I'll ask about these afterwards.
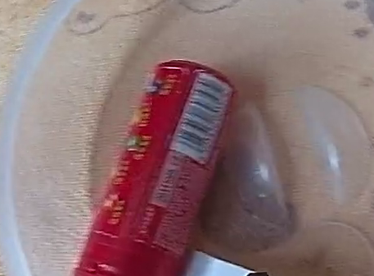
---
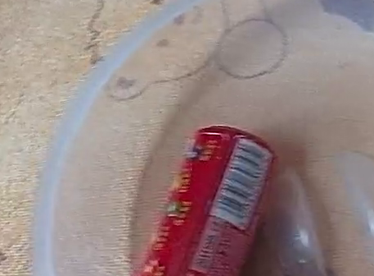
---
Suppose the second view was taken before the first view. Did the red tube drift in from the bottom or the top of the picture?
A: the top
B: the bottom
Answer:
B
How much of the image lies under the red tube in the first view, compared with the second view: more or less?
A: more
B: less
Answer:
A
